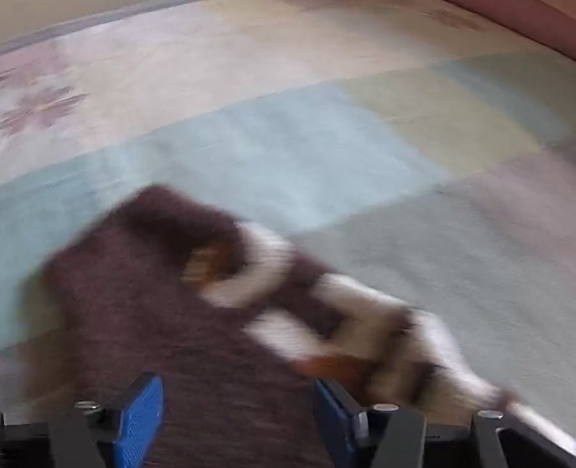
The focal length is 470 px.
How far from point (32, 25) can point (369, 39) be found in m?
1.161

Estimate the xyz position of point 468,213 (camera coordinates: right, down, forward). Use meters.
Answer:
(0.114, -0.014, 0.284)

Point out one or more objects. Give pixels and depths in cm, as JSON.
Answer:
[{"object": "brown fuzzy garment", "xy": [192, 348], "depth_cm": 19.9}]

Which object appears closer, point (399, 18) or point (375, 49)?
point (375, 49)

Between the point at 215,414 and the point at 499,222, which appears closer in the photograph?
the point at 215,414

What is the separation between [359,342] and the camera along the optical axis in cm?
19.8

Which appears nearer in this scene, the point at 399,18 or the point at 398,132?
the point at 398,132

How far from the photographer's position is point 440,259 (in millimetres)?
253

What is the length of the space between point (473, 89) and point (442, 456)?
41.3 centimetres

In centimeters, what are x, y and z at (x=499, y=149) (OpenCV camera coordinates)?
(16.9, -6.9, 34.6)

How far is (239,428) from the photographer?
0.170 metres

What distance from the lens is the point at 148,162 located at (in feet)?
1.023

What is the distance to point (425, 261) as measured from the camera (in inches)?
9.88

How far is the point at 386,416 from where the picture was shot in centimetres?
10.1

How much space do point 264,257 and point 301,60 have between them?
29.2 centimetres

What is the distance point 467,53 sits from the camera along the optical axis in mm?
509

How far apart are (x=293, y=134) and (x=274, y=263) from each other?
143 mm

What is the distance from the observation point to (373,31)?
54.1cm
